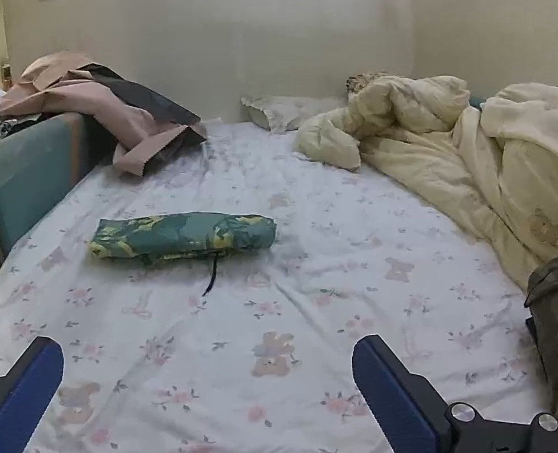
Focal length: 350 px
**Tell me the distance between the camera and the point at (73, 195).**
77.0 centimetres.

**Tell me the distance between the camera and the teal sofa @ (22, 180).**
57.2 centimetres.

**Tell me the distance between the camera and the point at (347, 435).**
31.5 centimetres.

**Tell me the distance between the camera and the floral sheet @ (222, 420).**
32.7 centimetres.

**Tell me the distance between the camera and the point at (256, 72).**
158.9 centimetres.

